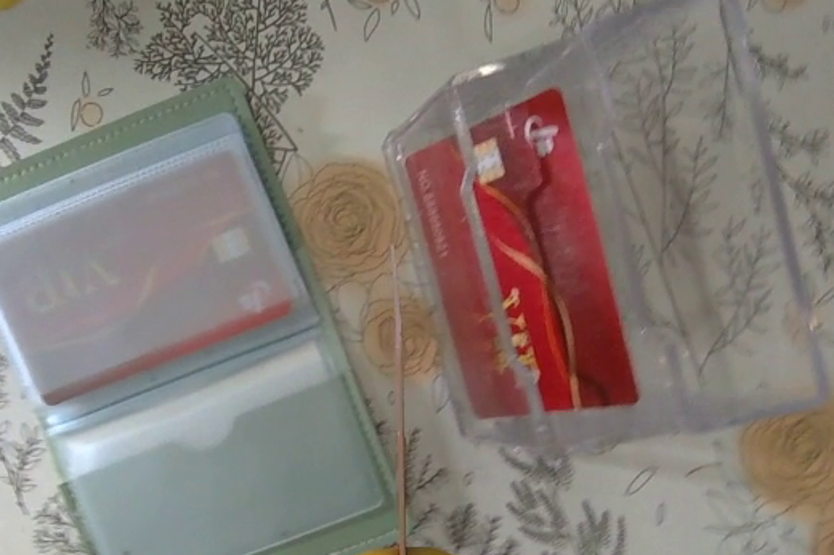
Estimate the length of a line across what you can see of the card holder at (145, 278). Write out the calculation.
Actual span ~ 10.0 cm
Edges: (42, 419), (326, 302)
Span in pixels = sqrt((326 - 42)**2 + (419 - 302)**2) = 307 px
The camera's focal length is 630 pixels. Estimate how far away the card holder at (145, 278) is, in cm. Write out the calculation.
Depth = focal length * actual span / span in pixels = 630 * 10.0 / 307 = 20.5 cm
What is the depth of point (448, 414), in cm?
21.1
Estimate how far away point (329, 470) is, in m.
0.205
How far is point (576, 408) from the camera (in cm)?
17.5
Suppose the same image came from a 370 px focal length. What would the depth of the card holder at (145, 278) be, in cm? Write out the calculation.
Depth = focal length * actual span / span in pixels = 370 * 10.0 / 307 = 12.1 cm
